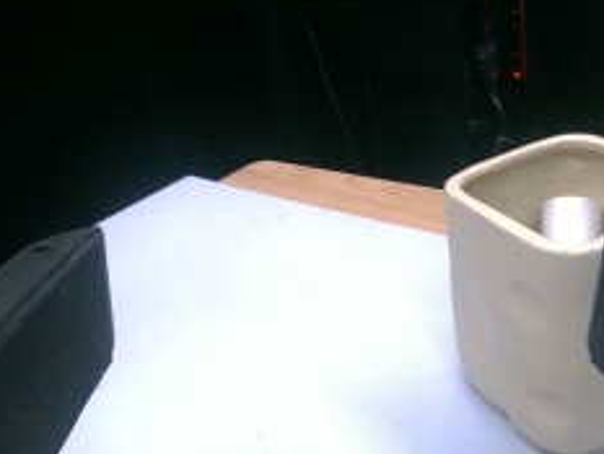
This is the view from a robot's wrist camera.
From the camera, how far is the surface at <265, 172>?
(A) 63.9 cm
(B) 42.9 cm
A
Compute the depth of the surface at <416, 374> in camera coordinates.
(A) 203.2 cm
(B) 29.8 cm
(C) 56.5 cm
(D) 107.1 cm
B
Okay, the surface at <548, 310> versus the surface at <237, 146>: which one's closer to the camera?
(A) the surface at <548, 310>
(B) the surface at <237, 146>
A
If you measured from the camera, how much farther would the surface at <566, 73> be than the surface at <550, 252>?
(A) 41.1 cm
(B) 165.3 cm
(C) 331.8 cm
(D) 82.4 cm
B
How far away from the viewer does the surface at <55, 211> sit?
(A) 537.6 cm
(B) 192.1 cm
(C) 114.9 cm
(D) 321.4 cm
C
